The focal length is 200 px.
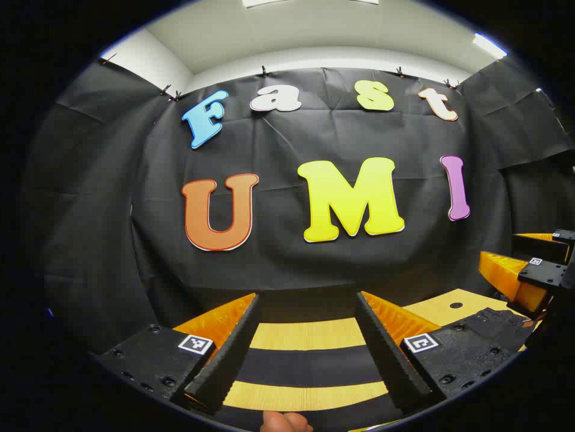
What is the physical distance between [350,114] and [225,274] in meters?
0.784

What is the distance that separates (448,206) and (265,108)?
789mm

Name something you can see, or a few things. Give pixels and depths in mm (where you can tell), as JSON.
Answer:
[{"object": "black booth wall", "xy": [318, 264], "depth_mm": 561}, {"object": "dark cloth", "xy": [492, 320]}, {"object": "wooden table", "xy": [308, 336], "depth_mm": 429}]

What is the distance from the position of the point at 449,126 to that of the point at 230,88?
0.940m

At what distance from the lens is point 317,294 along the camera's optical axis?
1.837 ft

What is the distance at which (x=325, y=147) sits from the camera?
0.596 meters

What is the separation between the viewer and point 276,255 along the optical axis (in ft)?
1.890

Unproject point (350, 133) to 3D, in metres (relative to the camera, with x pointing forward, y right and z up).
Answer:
(0.594, 0.212, 0.334)

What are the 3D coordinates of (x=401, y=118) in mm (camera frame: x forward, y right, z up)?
(556, 425, 440)

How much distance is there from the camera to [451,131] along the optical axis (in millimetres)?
457

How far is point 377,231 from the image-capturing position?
54.7 cm

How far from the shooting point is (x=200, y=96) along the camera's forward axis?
0.668 metres

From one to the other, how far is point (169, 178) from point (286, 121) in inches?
19.80

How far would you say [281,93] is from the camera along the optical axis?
24.80 inches

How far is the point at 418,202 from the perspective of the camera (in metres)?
0.522
